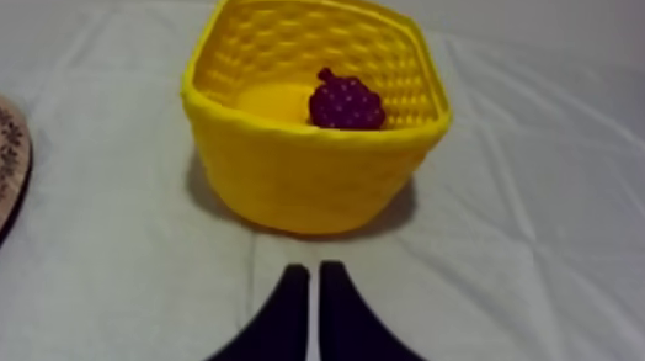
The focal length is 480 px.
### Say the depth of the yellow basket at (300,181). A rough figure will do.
About 30 cm.

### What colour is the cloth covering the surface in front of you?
The cloth is white or light grey.

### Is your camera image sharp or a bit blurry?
A bit blurry

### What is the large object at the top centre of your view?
A yellow basket

